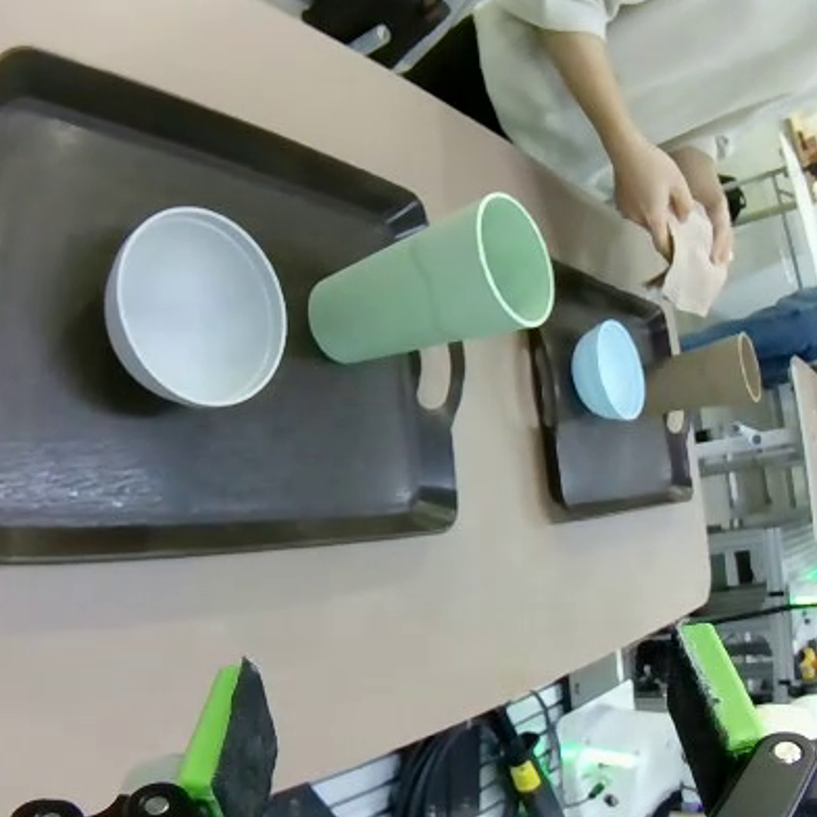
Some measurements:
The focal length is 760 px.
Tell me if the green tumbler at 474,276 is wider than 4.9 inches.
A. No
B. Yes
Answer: A
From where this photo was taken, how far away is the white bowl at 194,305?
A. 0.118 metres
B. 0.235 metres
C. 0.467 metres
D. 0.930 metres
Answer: C
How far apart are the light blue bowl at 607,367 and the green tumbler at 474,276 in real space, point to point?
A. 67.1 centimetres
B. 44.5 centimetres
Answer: B
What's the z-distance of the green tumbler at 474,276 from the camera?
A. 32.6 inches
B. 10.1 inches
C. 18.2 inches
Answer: C
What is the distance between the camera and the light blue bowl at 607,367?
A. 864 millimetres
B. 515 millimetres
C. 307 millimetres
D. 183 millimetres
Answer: A
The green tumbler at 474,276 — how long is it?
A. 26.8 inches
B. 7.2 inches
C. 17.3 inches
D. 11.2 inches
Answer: B
